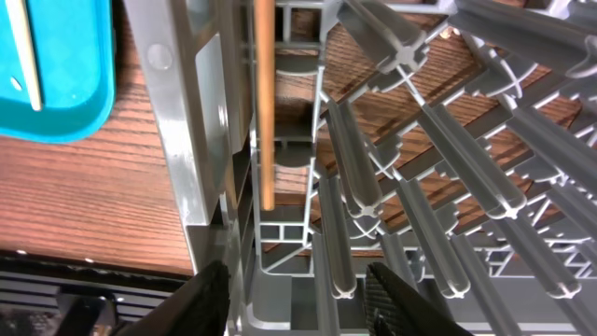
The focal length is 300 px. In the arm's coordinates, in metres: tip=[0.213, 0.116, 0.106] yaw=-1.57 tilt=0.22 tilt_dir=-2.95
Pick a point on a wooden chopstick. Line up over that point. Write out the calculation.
Wooden chopstick: at (265, 103)
Spot straight below the gripper: (289, 118)
Gap right in the image ~ -0.012 m
Gap up in the image ~ 0.021 m
Image right, in the arm's axes = (cos(yaw), sin(yaw)) = (cos(-1.57), sin(-1.57)) = (0.001, -1.000)
Image up, in the arm's axes = (-sin(yaw), cos(yaw)) = (1.000, 0.001)
Move = gap right * image right + gap up * image up = -0.012 * (0.001, -1.000) + 0.021 * (1.000, 0.001) = (0.021, 0.012) m
Goal = tip + move = (0.213, 0.116) + (0.021, 0.012) = (0.234, 0.128) m
Distance to move = sqrt(0.021**2 + 0.012**2) = 0.024 m
Lined up already (within 0.02 m)? 0.024 >= 0.02, so no
